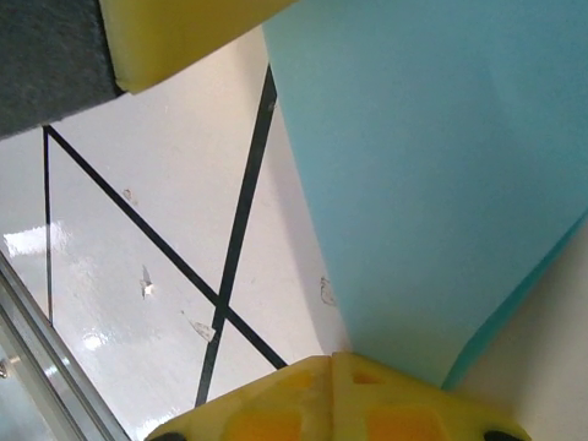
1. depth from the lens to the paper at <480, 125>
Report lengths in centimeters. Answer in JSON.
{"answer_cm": 6.3}
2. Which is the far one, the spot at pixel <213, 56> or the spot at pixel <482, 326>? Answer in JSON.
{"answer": "spot at pixel <213, 56>"}
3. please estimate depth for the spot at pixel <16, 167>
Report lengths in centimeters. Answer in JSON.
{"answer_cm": 20.1}
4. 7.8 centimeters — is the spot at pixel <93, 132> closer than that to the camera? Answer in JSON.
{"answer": false}
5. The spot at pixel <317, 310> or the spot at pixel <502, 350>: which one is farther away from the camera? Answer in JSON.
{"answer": "spot at pixel <317, 310>"}
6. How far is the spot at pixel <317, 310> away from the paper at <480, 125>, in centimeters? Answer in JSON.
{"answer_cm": 4.9}
